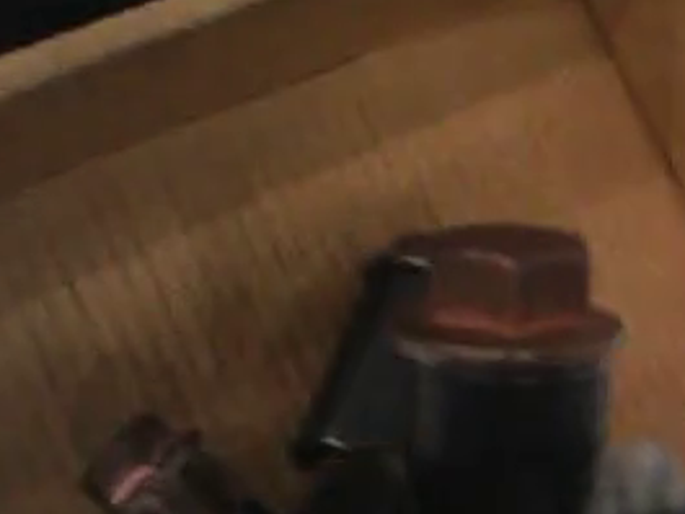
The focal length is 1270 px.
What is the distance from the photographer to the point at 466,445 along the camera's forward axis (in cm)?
9.9

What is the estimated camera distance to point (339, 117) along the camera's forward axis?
0.757 ft

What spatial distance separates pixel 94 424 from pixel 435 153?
75mm

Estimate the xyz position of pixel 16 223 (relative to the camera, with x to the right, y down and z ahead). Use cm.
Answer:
(-5.3, -0.6, 21.6)

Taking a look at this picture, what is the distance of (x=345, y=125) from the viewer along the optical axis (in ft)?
0.758

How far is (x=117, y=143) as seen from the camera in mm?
217

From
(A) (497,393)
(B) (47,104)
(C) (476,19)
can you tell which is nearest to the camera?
(A) (497,393)

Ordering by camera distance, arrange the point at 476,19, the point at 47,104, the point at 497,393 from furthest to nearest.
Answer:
the point at 476,19, the point at 47,104, the point at 497,393

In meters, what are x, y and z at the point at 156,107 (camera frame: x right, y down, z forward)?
(-0.030, -0.025, 0.211)

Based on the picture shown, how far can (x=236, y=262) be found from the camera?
8.79 inches

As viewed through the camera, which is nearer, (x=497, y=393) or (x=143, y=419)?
(x=497, y=393)

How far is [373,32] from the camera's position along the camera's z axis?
0.730ft

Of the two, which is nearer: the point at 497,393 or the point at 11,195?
the point at 497,393

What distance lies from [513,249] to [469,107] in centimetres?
13.7

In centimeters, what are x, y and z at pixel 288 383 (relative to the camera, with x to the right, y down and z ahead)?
(-0.9, 2.2, 22.2)

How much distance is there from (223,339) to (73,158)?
3.9 centimetres

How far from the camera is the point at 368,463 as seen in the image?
0.363 feet

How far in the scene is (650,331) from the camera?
0.775 feet

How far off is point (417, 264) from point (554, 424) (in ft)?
0.395

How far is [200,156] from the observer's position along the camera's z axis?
224 millimetres

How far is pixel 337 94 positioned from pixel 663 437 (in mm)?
87

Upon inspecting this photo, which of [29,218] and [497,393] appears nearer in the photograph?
[497,393]
